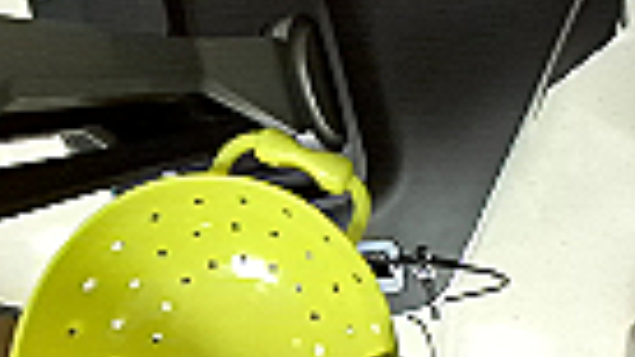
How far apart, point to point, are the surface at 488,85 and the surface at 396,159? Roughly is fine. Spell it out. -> Ten centimetres
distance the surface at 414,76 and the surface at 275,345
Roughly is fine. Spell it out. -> Twenty-eight centimetres
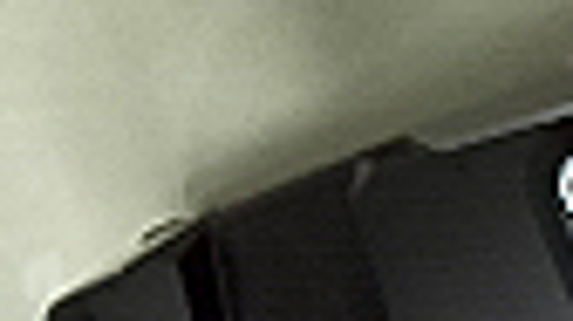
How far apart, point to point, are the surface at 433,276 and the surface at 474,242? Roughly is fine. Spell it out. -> Four centimetres
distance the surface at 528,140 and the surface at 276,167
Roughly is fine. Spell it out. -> Forty-seven centimetres
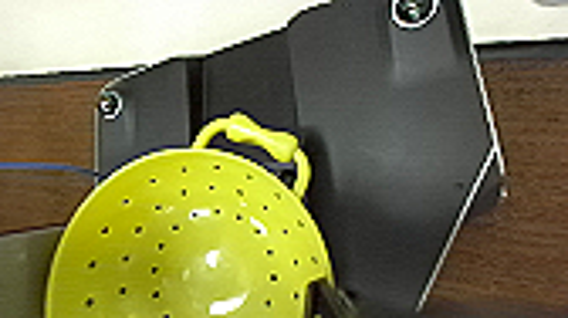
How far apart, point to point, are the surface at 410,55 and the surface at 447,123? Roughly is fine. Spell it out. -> Ten centimetres
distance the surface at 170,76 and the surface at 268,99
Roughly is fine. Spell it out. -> Nineteen centimetres
